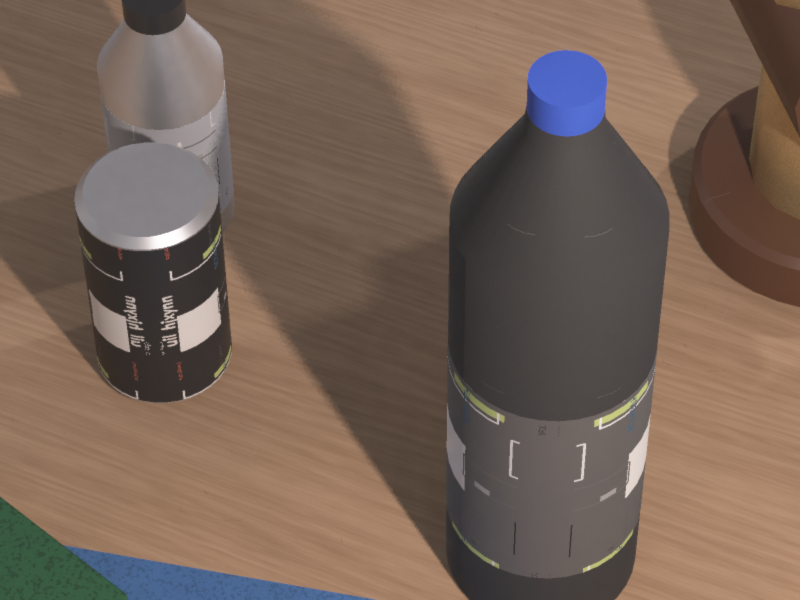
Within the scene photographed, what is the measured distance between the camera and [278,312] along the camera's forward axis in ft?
4.516

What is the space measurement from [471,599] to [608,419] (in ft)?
0.515

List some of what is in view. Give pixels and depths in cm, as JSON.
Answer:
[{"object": "bottle", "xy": [552, 347], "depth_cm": 109.9}]

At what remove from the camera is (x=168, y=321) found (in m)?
1.289

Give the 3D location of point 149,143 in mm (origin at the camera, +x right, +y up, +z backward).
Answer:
(-116, 73, -1284)

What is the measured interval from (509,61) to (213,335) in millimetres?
268

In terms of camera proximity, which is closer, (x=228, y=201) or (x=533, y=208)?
(x=533, y=208)

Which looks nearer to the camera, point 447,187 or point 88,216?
point 88,216

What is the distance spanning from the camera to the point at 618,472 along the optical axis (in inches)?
46.50

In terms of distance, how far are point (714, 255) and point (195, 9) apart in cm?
32.7

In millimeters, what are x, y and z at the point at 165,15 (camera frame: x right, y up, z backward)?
(-110, 133, -1296)

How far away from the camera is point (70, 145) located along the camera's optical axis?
1.450 metres

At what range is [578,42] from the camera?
1.496m

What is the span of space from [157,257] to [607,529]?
0.237 metres

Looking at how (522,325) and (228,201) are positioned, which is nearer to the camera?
(522,325)

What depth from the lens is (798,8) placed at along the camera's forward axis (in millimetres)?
1256

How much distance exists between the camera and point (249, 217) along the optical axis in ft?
4.648

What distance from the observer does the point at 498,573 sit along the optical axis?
1.231 meters
